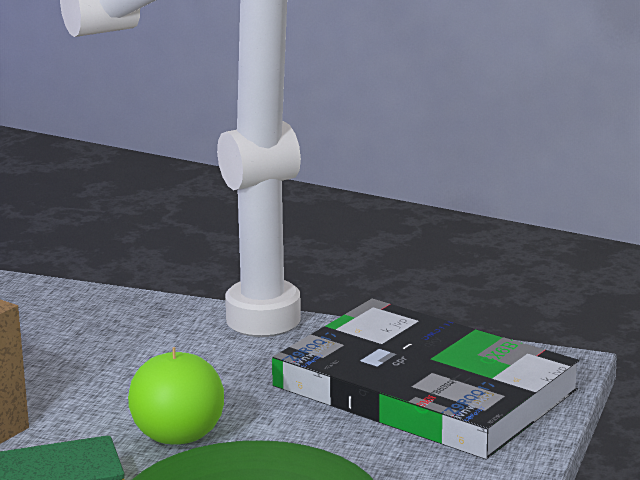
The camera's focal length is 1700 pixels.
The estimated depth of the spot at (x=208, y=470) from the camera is 141cm.
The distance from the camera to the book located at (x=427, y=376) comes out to 153cm.
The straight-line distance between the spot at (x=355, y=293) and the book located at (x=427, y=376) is 232cm.
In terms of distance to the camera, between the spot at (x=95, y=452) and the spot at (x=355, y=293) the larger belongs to the spot at (x=355, y=293).
